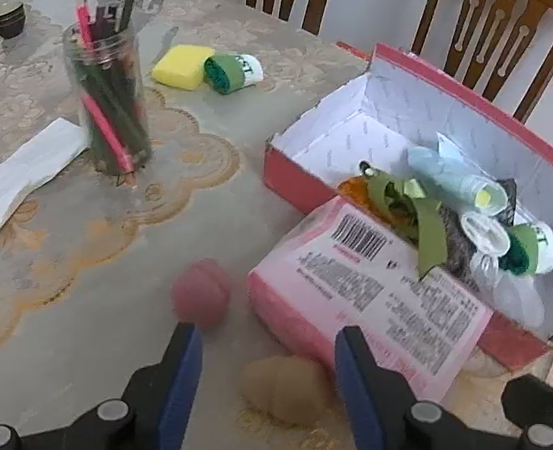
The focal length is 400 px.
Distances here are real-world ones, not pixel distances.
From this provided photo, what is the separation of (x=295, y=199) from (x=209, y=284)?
11.8 cm

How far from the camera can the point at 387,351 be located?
0.689 ft

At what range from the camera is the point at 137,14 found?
560 mm

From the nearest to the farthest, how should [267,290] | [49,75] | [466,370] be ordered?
[267,290], [466,370], [49,75]

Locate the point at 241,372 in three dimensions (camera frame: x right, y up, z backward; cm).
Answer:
(-2.3, -9.8, -25.3)

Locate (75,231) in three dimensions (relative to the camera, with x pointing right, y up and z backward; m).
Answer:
(-0.168, -0.005, -0.304)

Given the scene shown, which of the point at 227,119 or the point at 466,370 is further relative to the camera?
the point at 227,119

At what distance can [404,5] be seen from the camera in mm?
1049

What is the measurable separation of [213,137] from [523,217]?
1.087ft

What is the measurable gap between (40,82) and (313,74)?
1.171ft

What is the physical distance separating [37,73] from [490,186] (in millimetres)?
545

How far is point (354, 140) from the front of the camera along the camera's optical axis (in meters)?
0.399

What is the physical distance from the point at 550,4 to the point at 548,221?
2.385ft

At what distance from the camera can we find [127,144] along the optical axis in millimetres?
329

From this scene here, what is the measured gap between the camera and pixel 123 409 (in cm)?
7.8

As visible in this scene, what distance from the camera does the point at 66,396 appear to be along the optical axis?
0.735 ft

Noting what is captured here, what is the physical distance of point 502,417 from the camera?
0.244 metres

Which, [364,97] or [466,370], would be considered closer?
[466,370]

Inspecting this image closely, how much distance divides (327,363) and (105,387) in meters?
0.147

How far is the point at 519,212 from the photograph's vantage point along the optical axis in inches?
14.19

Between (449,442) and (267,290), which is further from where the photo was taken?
(267,290)

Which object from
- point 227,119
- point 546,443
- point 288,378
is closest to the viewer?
point 546,443

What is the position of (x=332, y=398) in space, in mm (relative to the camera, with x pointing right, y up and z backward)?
(39, -116, -250)
